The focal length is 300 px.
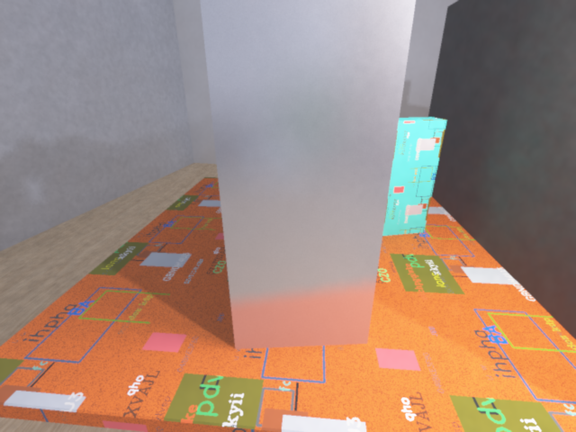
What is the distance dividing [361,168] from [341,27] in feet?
0.474

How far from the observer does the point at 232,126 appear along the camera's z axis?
1.058 ft

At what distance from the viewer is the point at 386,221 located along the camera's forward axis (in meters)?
0.771

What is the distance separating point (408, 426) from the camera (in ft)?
1.152

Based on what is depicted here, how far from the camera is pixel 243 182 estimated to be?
0.348 metres

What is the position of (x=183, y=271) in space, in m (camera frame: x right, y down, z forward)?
(-0.225, 0.119, 0.642)

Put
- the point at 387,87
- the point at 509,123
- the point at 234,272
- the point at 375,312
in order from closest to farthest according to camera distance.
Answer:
the point at 387,87
the point at 234,272
the point at 375,312
the point at 509,123

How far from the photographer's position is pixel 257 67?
301 mm

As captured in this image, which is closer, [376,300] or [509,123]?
[376,300]

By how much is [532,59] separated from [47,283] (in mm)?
2657

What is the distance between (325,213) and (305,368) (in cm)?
22.6

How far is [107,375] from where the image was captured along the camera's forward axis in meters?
0.413

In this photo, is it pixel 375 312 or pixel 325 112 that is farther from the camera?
pixel 375 312

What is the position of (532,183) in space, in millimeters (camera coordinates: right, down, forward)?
(468, -63, 572)

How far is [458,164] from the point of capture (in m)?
0.870

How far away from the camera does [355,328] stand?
1.471ft

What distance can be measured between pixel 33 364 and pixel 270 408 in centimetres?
34.9

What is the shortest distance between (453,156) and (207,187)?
85.4cm

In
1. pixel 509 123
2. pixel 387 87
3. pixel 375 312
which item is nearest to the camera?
pixel 387 87

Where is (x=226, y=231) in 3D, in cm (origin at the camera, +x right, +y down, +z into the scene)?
(-7.7, 2.0, 37.3)

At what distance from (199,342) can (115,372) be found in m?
0.115

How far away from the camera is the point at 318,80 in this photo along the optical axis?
30.8 centimetres

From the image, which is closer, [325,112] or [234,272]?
[325,112]
